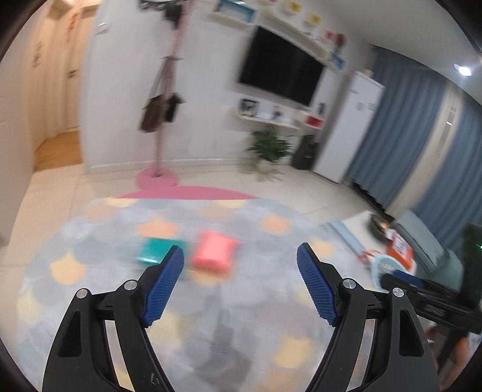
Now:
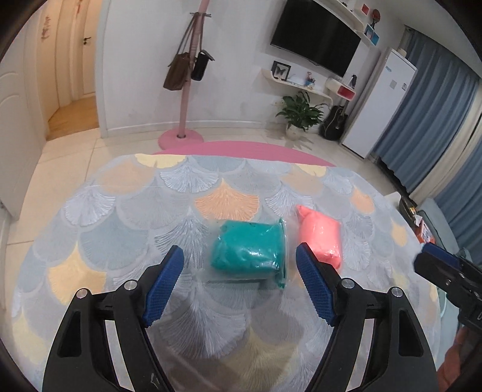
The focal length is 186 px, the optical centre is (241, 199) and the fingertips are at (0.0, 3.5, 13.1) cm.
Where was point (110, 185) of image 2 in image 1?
[95, 219]
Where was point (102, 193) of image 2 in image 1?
[88, 224]
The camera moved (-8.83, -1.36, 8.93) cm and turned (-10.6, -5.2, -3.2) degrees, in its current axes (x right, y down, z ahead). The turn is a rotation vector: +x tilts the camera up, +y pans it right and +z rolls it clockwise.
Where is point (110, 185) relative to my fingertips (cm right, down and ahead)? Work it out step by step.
Match in image 1: (95, 219)
Lens distortion: too large to triangulate
Estimated depth: about 14.7 cm
Right of the camera: about -12.6 cm
Down from the camera: about -1.3 cm
From the fingertips = (right, down, depth) - fingertips = (-12.6, -1.3, 14.7) - (0.0, 3.5, 13.1) = (-12.6, -4.8, 1.6) cm
Is that point where the fingertips would close? no
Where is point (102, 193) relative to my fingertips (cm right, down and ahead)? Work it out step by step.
Match in image 1: (88, 224)
Lens distortion: too large to triangulate
Estimated depth: about 14.0 cm
Right of the camera: about -13.2 cm
Down from the camera: about -0.6 cm
From the fingertips = (right, down, depth) - fingertips = (-13.2, -0.6, 14.0) - (0.0, 3.5, 13.1) = (-13.2, -4.1, 0.9) cm
Is that point where the fingertips would close? no
